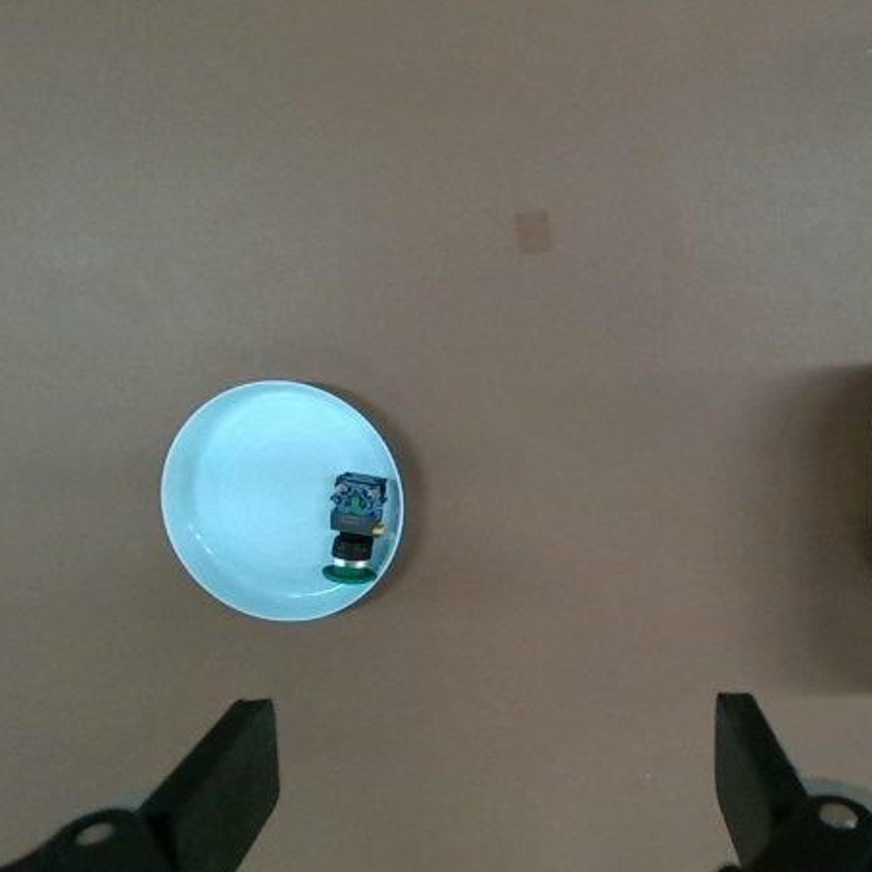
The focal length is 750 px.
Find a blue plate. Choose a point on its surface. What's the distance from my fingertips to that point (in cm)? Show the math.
Where the fingertips would meet: at (500, 710), depth ~ 16.4 cm
Blue plate: at (244, 508), depth ~ 57.3 cm
Ahead = object depth - fingertip depth = 57.3 - 16.4 = 40.9 cm
Right of the fingertips ~ -22.3 cm
Down from the fingertips ~ -0.1 cm
Distance = sqrt(ahead**2 + right**2 + down**2) = sqrt(40.9**2 + (-22.3)**2 + (-0.1)**2) = 46.6 cm
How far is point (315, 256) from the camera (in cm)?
54.8
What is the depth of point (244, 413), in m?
0.563
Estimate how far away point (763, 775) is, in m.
0.116
